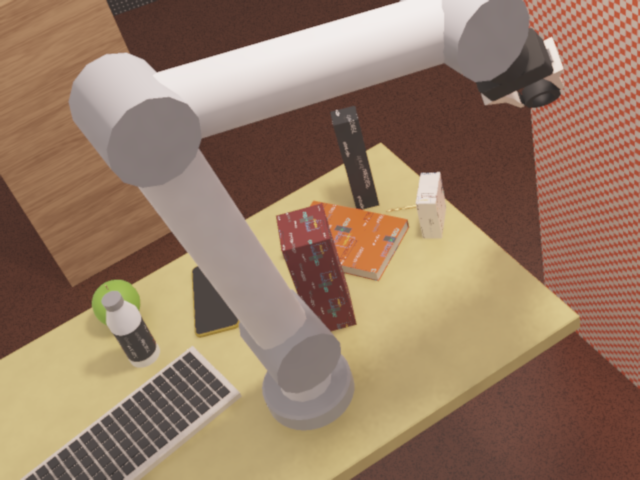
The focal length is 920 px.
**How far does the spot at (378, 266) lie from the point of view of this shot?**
1.45 meters.

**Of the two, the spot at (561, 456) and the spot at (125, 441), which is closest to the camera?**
The spot at (125, 441).

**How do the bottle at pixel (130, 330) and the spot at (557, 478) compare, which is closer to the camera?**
The bottle at pixel (130, 330).

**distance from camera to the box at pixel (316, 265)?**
1.30 meters.

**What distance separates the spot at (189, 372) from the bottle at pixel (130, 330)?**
0.11 meters.

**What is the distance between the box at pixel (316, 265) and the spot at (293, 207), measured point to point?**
0.33 meters.

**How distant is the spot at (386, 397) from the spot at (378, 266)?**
0.23 meters.

